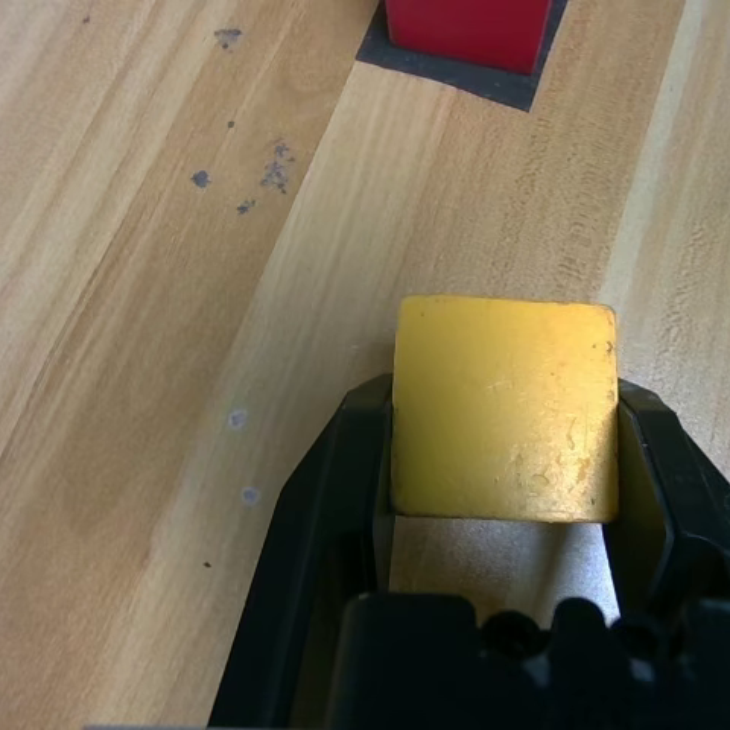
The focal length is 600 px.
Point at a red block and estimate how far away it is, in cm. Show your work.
Pixel: (498, 34)
Edges: (391, 37), (542, 37)
Span in pixels = 542 − 391 = 151 px
Actual span ≈ 4.0 cm
Depth = focal length × actual span ÷ span in pixels = 600 × 4.0 ÷ 151 = 15.9 cm
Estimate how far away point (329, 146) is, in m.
0.153
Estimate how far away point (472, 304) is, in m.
0.102
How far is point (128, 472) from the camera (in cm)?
13.4
